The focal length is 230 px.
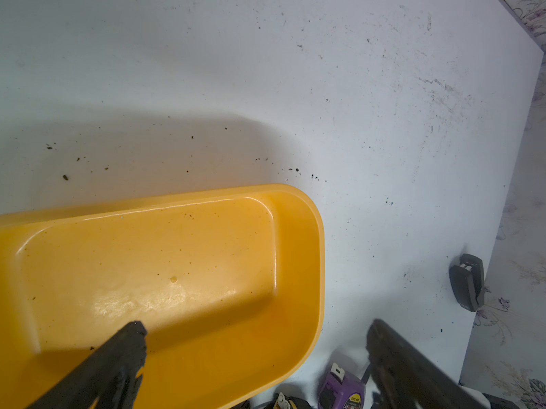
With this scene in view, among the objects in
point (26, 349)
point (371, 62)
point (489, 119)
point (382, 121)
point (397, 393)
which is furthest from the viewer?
point (489, 119)

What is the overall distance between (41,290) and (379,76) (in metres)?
0.39

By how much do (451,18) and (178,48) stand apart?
1.264 feet

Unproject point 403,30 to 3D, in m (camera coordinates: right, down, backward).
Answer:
(0.163, -0.206, -0.300)

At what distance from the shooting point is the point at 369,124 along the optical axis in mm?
297

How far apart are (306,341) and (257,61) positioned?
0.26 meters

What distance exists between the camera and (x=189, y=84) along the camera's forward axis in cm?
19.1

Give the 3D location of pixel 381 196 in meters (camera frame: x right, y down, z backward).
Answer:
(0.148, -0.011, -0.328)

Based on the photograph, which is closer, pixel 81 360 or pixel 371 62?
pixel 81 360

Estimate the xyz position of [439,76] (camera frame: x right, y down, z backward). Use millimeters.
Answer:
(237, -173, -347)

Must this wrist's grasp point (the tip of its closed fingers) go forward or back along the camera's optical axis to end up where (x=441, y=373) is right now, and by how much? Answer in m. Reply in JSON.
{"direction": "back", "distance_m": 0.024}

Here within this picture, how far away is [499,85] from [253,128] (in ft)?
1.56

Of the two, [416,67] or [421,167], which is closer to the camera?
[416,67]

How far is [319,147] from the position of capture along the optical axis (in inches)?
10.48

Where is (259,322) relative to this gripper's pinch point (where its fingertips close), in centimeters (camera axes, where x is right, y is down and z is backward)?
(-0.8, 7.3, -16.0)

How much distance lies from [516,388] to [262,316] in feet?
2.11

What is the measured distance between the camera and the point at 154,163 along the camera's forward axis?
0.19 meters

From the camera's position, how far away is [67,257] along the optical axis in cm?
16.2

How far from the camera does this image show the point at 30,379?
0.511 ft

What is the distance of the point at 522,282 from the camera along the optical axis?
0.54 m

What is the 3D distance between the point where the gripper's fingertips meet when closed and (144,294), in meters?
0.15

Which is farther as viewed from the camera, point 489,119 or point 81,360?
point 489,119

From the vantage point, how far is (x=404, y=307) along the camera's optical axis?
0.40 m

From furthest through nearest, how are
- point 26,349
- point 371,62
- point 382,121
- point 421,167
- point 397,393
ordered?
1. point 421,167
2. point 382,121
3. point 371,62
4. point 26,349
5. point 397,393

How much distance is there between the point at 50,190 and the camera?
15.5 centimetres

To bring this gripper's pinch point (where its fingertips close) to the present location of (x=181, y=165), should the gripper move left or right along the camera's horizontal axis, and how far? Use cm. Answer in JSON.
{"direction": "left", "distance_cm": 7.5}

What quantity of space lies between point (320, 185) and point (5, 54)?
278 mm
